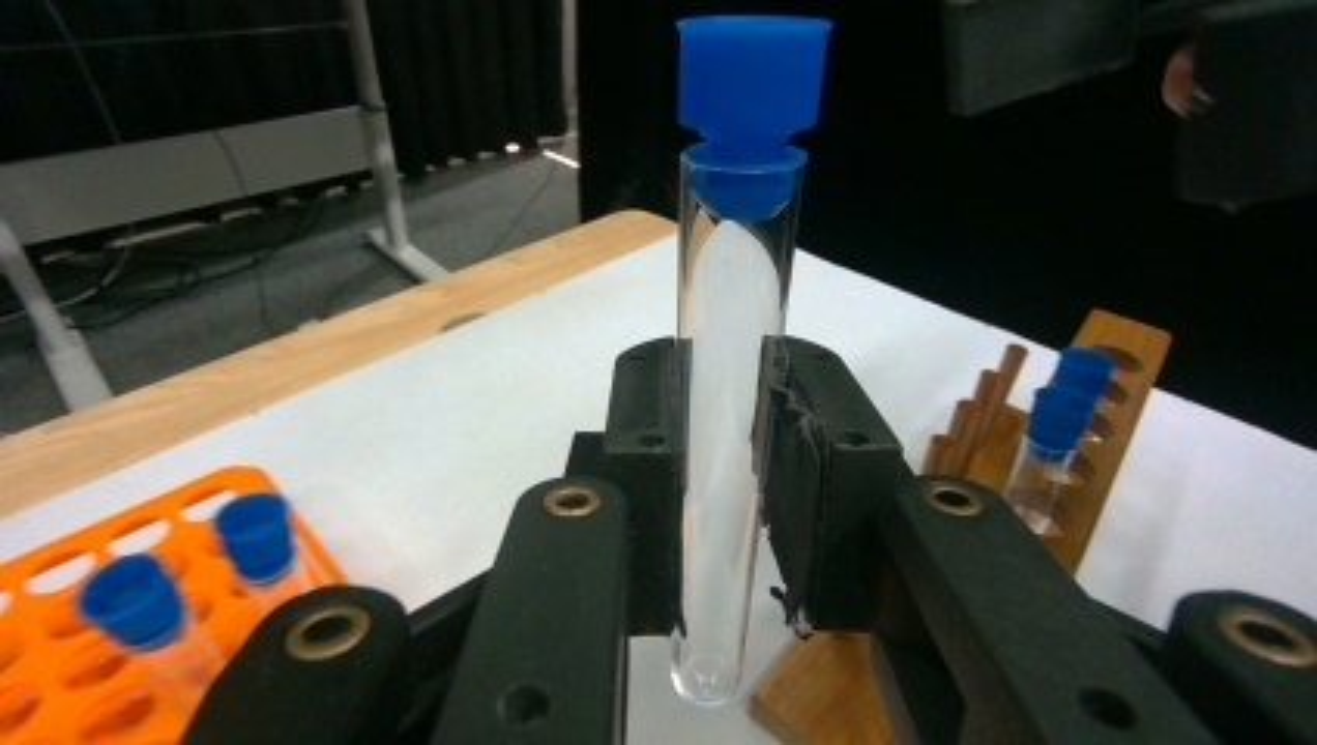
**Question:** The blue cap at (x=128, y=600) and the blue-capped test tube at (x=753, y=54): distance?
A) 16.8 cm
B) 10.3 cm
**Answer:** A

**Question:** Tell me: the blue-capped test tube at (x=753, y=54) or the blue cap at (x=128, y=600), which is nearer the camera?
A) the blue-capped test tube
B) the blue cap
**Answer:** A

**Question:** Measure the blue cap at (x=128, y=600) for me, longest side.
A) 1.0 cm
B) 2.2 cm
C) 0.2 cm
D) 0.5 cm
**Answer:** B

